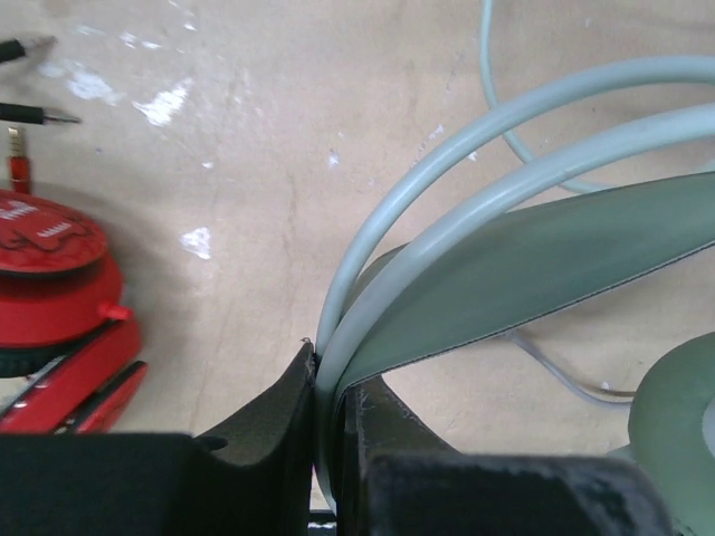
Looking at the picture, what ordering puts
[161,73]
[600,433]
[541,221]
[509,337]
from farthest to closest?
[600,433] > [509,337] > [161,73] > [541,221]

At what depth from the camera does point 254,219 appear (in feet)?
0.839

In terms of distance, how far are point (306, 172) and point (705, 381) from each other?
197mm

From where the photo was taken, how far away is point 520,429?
0.297 metres

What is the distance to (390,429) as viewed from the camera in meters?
0.087

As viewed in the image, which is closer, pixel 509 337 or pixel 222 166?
pixel 222 166

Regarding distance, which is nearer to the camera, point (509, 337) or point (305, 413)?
point (305, 413)

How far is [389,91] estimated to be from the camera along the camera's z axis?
236mm

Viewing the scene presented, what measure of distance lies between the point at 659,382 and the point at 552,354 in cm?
9.2

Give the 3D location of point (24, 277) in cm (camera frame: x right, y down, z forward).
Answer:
(-13.1, 0.4, 18.9)

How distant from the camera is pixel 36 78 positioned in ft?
0.768

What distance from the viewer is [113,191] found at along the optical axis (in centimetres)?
25.1

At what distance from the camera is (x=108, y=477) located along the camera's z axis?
3.3 cm

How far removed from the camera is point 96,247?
0.701ft

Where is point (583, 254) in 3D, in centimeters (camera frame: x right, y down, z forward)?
(5.6, -0.3, 11.7)

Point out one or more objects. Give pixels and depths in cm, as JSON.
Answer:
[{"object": "green headband", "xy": [556, 257], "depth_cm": 11.6}]

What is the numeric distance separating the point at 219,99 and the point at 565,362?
0.792 ft
